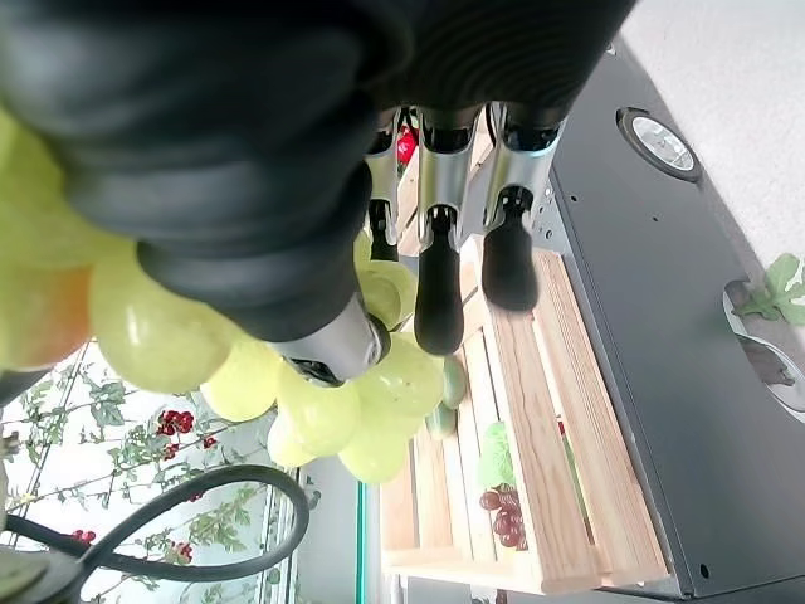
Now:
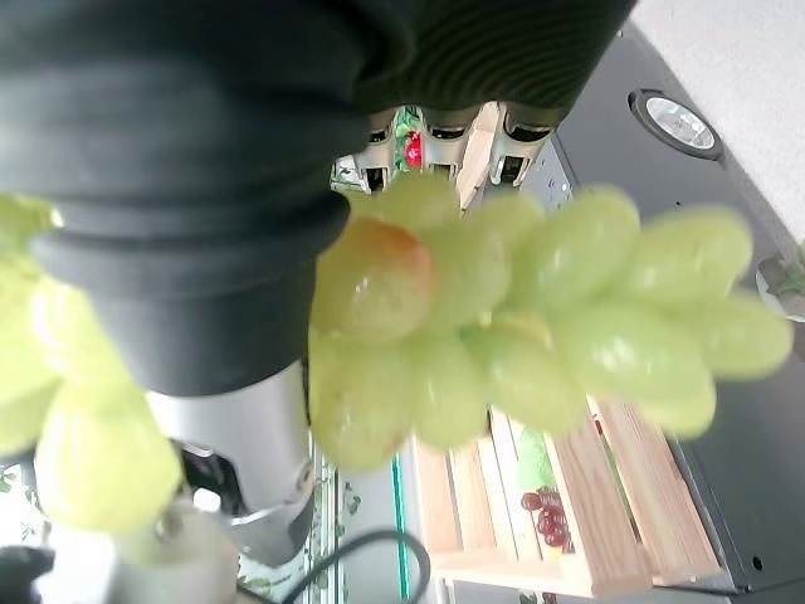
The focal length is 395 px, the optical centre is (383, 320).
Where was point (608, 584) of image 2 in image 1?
[558, 581]
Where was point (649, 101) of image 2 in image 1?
[635, 120]
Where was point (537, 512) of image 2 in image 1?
[495, 512]
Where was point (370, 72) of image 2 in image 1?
on the gripper
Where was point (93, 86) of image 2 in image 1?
out of view
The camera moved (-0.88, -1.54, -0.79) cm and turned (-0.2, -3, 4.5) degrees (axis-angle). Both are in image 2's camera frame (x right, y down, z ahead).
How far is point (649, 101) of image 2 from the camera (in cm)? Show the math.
Match in image 1: (635, 120)
Lens distortion: small
With the camera's turn undone = (635, 120) rotated by (0.2, 3, -4.5) degrees = (648, 91)
Disparity in y = 91 - 101 = -10 px
Pixels from centre = 91 - 320 = -229 px
Depth = (focal length · move down - pixels from centre · move ahead) / disparity = (395 · (-1.54) - (-229) · (-0.79)) / (-10) = (-608.3 - 180.91) / (-10) = -789.21 / (-10) = 78.9 cm
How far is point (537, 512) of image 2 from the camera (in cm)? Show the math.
Match in image 1: (495, 512)
Lens distortion: small
With the camera's turn undone = (495, 512) rotated by (0.2, 3, -4.5) degrees = (532, 503)
Disparity in y = 503 - 512 = -9 px, too small to triangulate
Depth ≈ 48.7 cm
